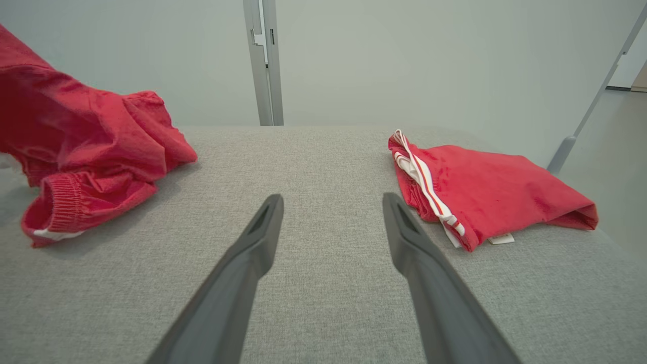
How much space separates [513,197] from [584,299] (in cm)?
10.1

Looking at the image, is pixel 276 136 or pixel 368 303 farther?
pixel 276 136

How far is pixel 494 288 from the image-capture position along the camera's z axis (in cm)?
19.9

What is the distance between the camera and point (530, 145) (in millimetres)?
814

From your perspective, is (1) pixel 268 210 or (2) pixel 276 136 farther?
(2) pixel 276 136

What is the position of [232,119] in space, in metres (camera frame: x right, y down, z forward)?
(-0.257, -0.178, 0.711)

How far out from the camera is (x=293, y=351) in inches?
6.30

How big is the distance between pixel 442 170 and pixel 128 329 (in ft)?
1.040

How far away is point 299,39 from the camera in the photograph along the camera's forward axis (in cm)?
59.9

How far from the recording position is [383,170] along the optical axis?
0.326m

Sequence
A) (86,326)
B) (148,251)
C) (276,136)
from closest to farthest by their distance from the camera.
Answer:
1. (86,326)
2. (148,251)
3. (276,136)

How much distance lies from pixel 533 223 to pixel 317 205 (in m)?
0.217

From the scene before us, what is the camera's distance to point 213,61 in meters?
0.618

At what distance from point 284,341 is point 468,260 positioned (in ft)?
0.557

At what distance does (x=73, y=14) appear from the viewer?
0.534m

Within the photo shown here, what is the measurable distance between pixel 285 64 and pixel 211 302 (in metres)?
0.660

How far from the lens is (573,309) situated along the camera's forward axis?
18.9cm

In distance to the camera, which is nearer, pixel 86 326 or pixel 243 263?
pixel 243 263

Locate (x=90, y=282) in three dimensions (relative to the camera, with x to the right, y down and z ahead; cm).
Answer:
(-18.6, 8.2, 19.1)

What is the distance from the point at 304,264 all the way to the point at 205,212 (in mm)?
118

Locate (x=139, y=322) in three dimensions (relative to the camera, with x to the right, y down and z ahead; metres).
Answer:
(-0.129, 0.100, 0.170)

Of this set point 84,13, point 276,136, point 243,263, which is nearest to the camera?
point 243,263

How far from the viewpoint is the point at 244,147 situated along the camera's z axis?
0.356 m
